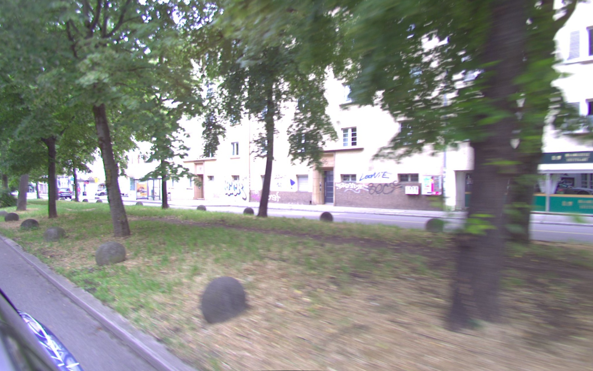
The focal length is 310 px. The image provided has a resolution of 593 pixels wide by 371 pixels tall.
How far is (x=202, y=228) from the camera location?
8250 mm

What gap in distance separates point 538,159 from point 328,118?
5.12 m

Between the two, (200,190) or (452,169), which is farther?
(200,190)

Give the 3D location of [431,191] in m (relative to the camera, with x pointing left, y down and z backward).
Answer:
(-7.55, 0.35, -16.65)

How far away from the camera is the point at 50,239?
26.1 feet

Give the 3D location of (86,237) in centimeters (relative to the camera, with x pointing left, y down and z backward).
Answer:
(511, 129, -766)

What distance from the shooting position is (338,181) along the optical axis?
2102cm

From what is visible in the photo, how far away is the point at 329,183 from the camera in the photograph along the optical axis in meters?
22.5

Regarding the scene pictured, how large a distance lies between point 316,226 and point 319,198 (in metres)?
14.6

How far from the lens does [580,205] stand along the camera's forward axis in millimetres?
2417

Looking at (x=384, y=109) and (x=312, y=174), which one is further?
(x=312, y=174)

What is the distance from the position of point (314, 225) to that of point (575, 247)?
533 cm

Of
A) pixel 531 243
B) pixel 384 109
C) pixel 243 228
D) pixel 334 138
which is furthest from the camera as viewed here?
pixel 334 138

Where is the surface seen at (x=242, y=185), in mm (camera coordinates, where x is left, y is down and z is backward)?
(4451, 39, -27598)

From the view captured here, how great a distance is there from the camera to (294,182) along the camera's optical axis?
77.6ft

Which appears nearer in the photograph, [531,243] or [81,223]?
[531,243]

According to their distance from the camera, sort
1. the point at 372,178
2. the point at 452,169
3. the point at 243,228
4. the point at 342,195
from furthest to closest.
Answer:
the point at 342,195
the point at 372,178
the point at 452,169
the point at 243,228

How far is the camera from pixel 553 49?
200cm

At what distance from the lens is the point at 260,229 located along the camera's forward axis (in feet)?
26.9

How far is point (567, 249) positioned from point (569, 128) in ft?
14.7

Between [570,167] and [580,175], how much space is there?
5.27m

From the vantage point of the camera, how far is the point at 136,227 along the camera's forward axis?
8993mm

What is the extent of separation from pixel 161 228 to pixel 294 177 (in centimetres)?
1592
